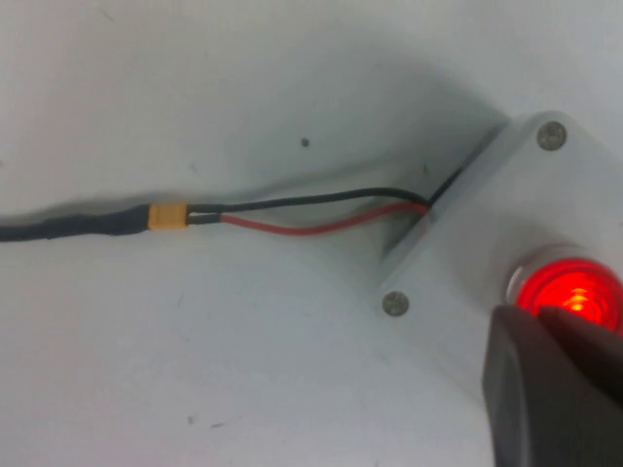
* **d(the yellow connector seen at column 168, row 216, the surface at column 590, row 336):** 18.6 centimetres
* **lens-to-yellow connector seen at column 168, row 216 distance:** 24.7 centimetres
* **how much farther the surface at column 86, row 294 is than the glowing button seen at column 574, row 289:** 11.5 centimetres
